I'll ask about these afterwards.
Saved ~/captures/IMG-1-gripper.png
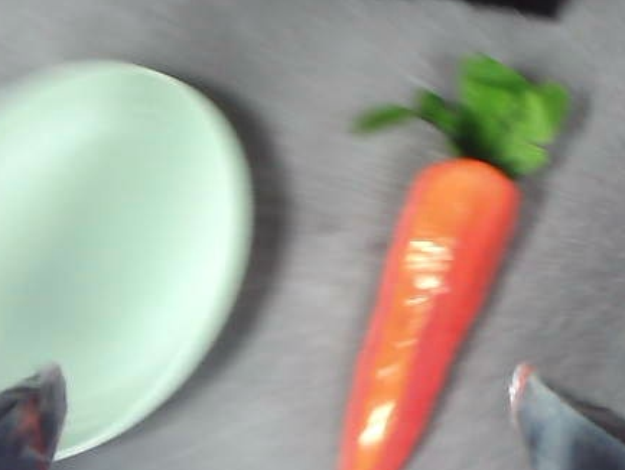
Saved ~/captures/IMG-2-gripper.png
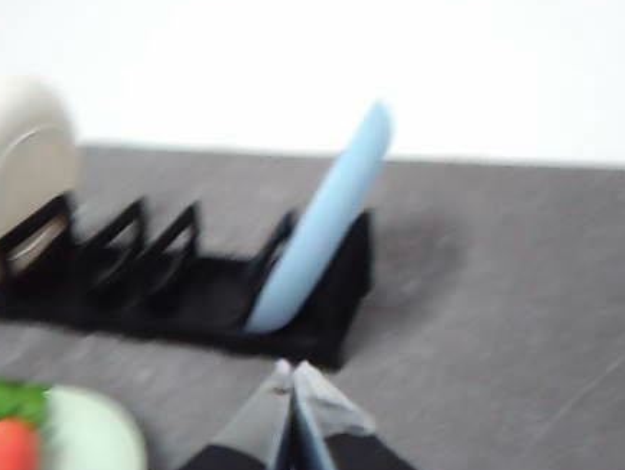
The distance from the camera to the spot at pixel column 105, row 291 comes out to 22.7 inches.
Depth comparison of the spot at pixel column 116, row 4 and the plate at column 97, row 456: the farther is the spot at pixel column 116, row 4.
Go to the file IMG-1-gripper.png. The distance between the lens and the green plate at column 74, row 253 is 13.2 inches.
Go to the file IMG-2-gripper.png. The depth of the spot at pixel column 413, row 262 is 24.2 inches.
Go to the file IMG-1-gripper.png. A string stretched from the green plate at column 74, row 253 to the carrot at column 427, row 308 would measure 7.6 inches.
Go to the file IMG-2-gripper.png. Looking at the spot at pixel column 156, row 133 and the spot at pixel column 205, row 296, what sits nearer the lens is the spot at pixel column 205, row 296.
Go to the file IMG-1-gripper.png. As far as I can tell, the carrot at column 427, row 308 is 9.3 inches from the camera.
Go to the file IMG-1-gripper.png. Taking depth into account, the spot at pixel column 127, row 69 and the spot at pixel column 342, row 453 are 8.9 inches apart.
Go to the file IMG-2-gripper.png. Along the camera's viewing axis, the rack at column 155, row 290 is 22.1 inches out.
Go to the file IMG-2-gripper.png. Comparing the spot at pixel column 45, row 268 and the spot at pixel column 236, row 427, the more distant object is the spot at pixel column 45, row 268.
